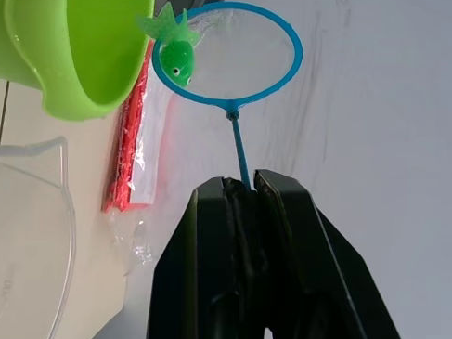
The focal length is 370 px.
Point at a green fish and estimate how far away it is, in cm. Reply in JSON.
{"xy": [179, 39], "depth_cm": 18.0}
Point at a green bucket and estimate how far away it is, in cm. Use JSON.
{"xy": [66, 38], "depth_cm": 14.0}
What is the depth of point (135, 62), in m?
0.218
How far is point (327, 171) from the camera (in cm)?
64.3
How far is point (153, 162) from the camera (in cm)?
62.8
